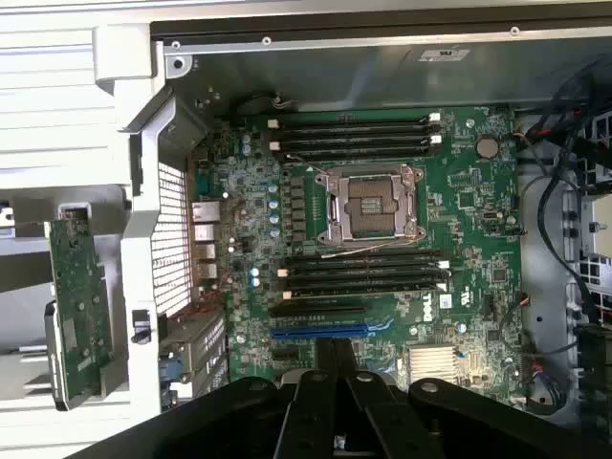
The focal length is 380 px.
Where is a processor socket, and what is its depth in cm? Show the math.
Position in the image: (370, 200)
Opposite edges: (327, 207), (415, 204)
Size in the image = √((415 − 327)² + (207 − 204)²) = 88 px
Physical size ≈ 8.2 cm
Distance = focal length × physical size / size in the image = 380 × 8.2 / 88 = 35.4 cm
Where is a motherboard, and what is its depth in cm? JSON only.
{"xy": [366, 227], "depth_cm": 35.4}
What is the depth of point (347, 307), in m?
0.36
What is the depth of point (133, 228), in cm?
21.1
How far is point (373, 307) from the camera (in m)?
0.36
